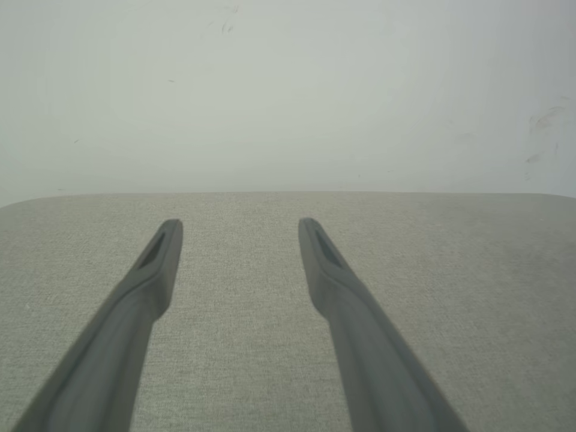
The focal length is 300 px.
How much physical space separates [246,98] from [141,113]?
8.33 inches

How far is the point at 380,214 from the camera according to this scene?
449 mm

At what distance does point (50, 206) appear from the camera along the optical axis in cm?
41.4

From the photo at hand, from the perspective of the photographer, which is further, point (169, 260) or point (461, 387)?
point (461, 387)

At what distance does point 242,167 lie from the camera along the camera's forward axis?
25.45 inches

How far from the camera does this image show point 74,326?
0.229m

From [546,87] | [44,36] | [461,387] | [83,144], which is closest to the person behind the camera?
[461,387]

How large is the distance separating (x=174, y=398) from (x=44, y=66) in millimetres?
618

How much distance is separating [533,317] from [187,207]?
41.4 centimetres

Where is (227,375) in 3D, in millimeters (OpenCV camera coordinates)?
(-44, 116, 213)

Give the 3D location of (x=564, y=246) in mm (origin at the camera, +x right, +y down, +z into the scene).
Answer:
(358, 39, 415)

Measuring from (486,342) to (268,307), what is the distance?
0.609 ft

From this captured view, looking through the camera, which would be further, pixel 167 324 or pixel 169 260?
pixel 167 324

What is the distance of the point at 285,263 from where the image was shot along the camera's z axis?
32.4 cm

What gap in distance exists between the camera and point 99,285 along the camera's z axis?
270mm

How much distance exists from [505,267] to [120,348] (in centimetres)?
41.1

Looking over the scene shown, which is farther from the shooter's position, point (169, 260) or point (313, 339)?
point (313, 339)

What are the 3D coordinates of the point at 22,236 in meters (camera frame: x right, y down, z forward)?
(-0.339, 0.027, 0.334)

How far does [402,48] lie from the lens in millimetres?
584

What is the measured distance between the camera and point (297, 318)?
0.264 m

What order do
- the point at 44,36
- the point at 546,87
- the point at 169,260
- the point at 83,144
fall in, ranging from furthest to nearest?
the point at 546,87
the point at 83,144
the point at 44,36
the point at 169,260

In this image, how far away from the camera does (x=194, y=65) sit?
527mm

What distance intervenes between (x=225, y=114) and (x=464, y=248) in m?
0.464
